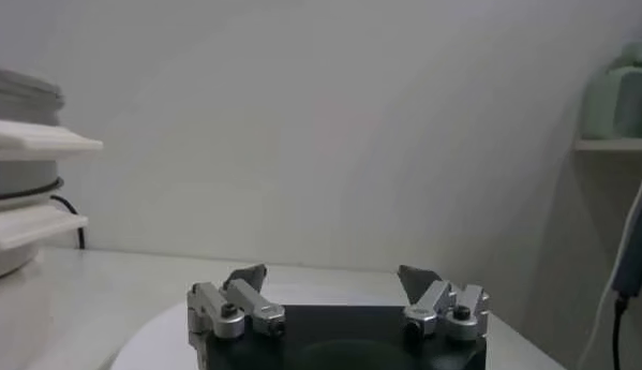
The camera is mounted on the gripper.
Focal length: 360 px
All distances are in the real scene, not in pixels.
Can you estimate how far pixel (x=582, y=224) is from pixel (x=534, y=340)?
244mm
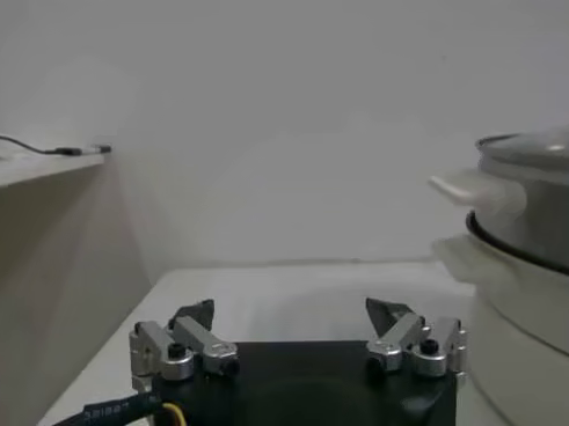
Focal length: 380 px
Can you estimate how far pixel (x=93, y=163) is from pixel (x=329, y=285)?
441mm
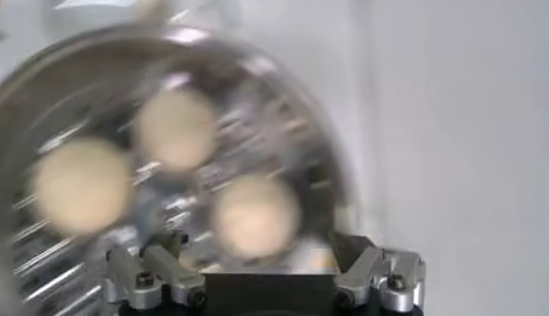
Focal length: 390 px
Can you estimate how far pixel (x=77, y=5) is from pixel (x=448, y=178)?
579mm
